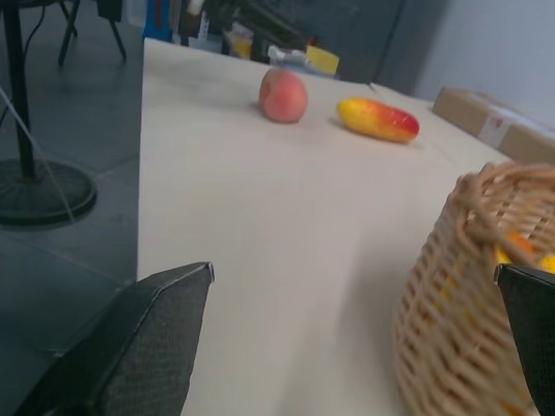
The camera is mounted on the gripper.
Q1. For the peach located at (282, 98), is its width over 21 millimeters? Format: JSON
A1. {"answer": true}

